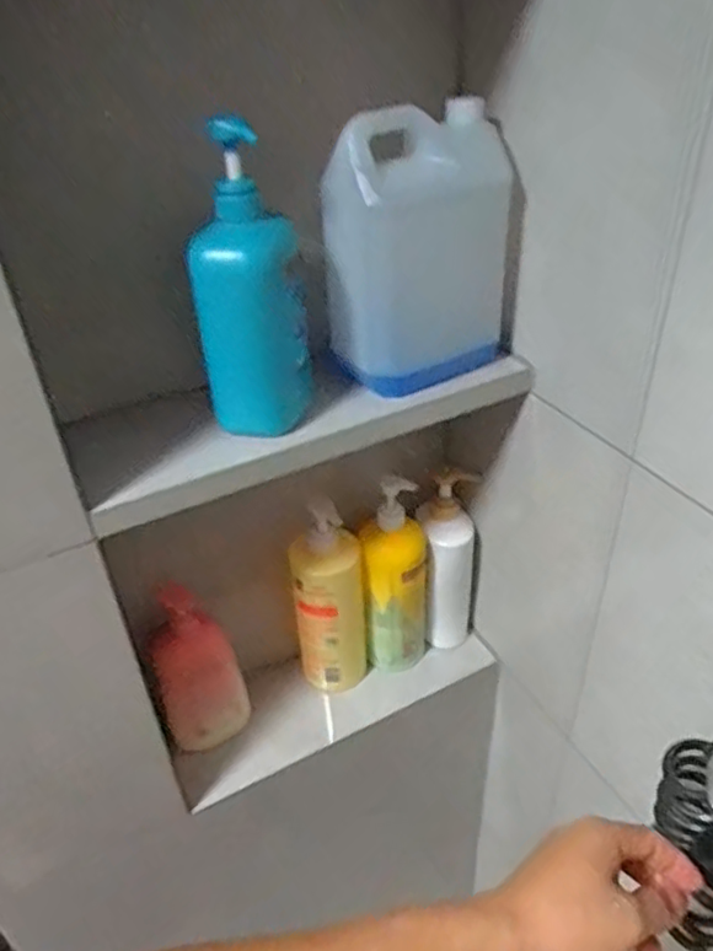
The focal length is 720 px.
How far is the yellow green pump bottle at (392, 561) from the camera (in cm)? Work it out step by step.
Opposite edges: (387, 475), (404, 669)
Actual size ~ 23.4 cm
Size in the image = sqrt((404 - 387)**2 + (669 - 475)**2) = 195 px
Depth = focal length * actual size / size in the image = 720 * 23.4 / 195 = 86.4 cm
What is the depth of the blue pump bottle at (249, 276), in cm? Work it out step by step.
Opposite edges: (225, 115), (264, 437)
Actual size ~ 25.8 cm
Size in the image = sqrt((264 - 225)**2 + (437 - 115)**2) = 324 px
Depth = focal length * actual size / size in the image = 720 * 25.8 / 324 = 57.3 cm
